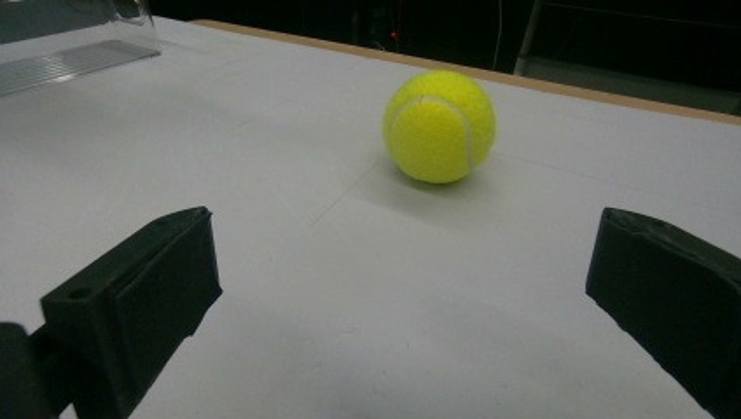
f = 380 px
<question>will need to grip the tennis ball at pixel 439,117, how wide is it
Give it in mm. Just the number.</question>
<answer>63</answer>
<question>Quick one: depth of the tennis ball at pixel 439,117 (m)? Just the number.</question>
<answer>0.20</answer>
